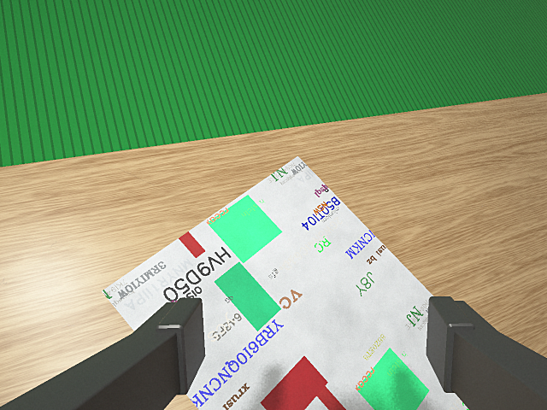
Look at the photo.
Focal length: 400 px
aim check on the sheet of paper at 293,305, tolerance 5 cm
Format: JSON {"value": false}
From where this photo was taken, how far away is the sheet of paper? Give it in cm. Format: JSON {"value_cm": 33.6}
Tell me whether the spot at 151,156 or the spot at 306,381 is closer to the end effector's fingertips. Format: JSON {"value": "spot at 306,381"}
